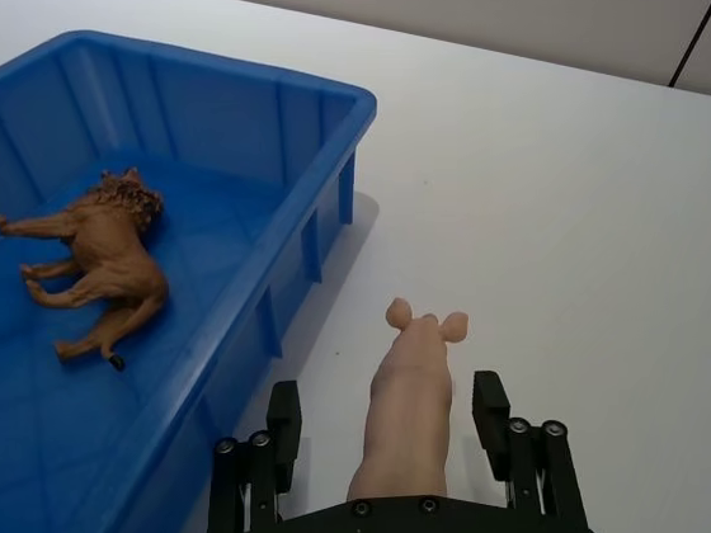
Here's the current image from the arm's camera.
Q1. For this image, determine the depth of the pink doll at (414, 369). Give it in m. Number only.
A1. 0.17

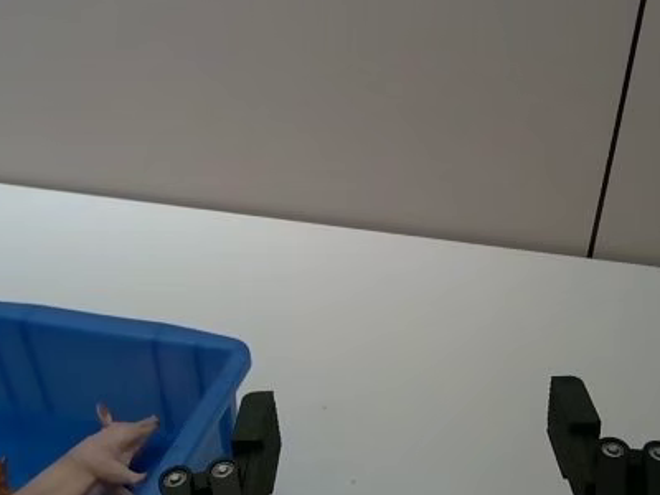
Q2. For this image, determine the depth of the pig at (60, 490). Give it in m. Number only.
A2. 0.31

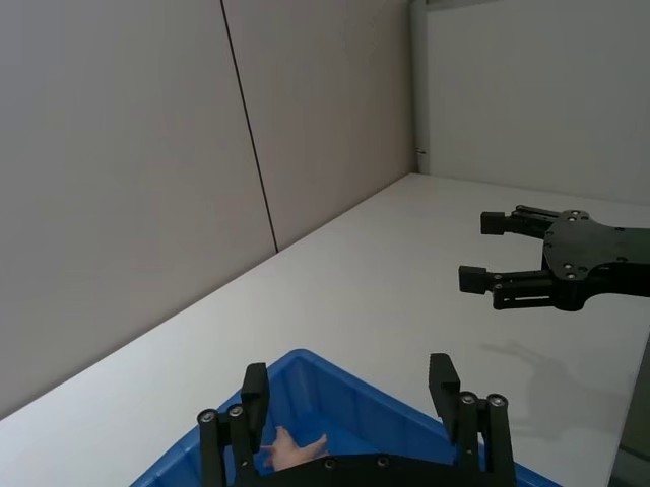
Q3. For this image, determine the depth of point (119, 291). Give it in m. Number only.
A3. 0.48

